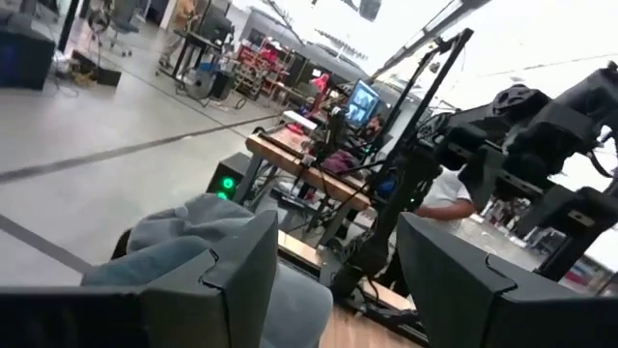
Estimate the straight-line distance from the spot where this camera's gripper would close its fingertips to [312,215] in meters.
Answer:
3.000

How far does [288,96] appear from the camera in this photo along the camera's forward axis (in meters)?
5.645

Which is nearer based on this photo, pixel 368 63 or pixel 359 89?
pixel 359 89

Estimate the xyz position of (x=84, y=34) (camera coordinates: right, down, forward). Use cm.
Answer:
(-312.3, -196.0, 426.0)

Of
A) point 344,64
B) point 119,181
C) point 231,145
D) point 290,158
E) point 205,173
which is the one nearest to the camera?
point 290,158

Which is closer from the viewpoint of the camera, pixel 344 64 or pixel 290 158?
pixel 290 158

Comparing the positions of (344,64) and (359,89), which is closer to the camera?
(359,89)

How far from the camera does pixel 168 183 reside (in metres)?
2.589

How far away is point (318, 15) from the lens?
200.96 inches

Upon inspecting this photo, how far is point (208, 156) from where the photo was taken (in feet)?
11.708

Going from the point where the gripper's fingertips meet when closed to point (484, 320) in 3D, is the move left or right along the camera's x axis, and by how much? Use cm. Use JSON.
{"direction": "right", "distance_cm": 2.4}

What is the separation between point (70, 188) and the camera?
192.7 cm

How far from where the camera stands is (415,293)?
0.297 feet

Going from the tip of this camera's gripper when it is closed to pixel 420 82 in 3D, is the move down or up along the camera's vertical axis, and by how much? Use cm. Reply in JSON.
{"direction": "up", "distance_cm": 76.1}

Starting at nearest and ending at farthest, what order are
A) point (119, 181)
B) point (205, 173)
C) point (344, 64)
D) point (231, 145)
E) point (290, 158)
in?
1. point (290, 158)
2. point (119, 181)
3. point (205, 173)
4. point (231, 145)
5. point (344, 64)

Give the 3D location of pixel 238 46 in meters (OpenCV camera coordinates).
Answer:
(-1.294, -2.325, 5.586)

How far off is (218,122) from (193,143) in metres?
1.408

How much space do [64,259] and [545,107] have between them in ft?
6.197

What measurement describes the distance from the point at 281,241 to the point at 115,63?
5144 mm

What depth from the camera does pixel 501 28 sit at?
11.077ft

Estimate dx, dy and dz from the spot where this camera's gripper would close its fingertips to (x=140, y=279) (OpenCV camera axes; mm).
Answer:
(-105, 39, 64)

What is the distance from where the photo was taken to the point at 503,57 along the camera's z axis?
11.393 ft

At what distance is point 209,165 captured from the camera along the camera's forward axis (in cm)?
333.3

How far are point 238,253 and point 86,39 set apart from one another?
215.55 inches

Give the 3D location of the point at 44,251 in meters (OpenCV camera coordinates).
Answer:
(-1.257, 0.354, 1.460)

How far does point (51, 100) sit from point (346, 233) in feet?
10.174
